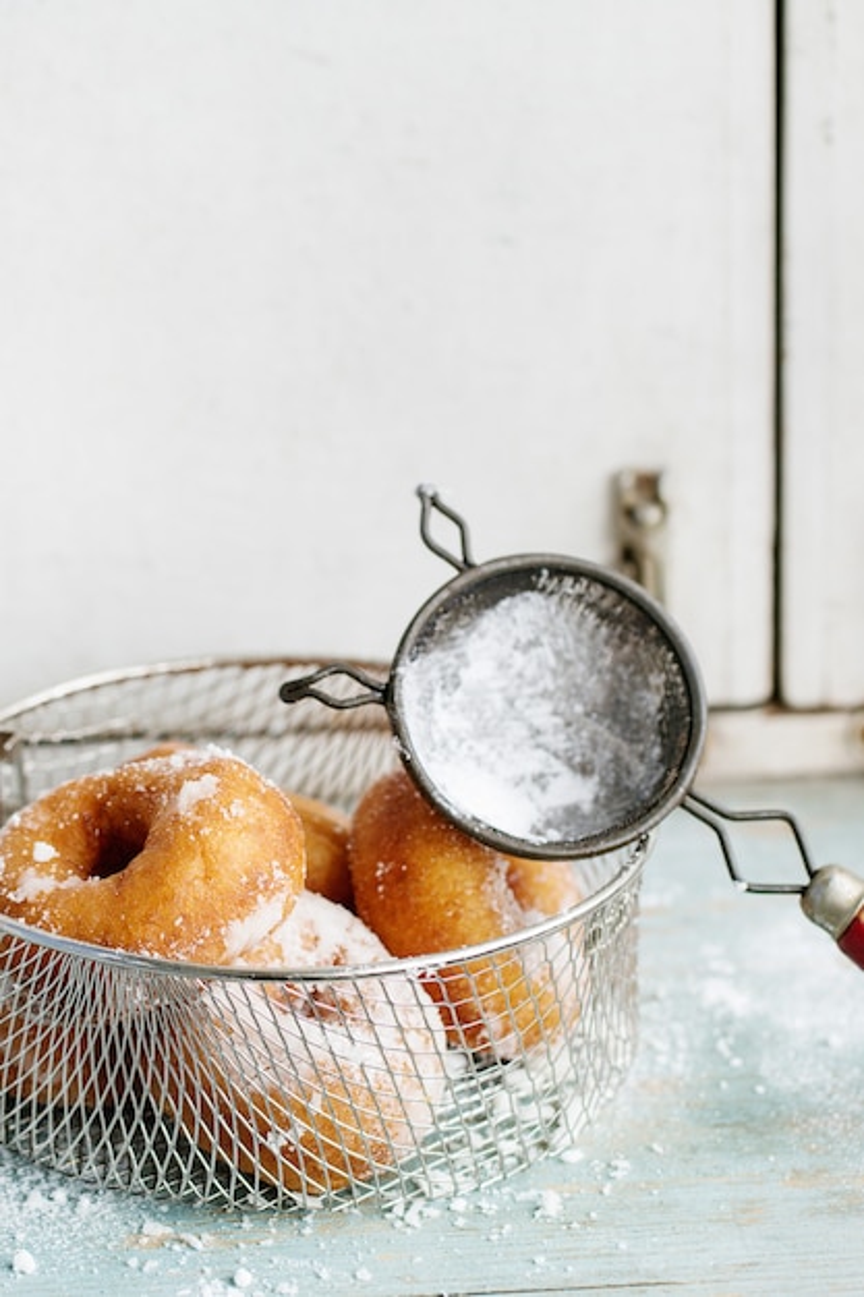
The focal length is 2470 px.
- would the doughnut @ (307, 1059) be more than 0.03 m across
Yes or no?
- yes
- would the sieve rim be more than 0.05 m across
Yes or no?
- yes
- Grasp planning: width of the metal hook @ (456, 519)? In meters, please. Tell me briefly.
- 0.013 m wide.
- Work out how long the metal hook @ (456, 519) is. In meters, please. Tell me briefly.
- About 0.026 m, I think.
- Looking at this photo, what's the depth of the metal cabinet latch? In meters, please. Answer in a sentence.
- Its depth is about 0.837 m.
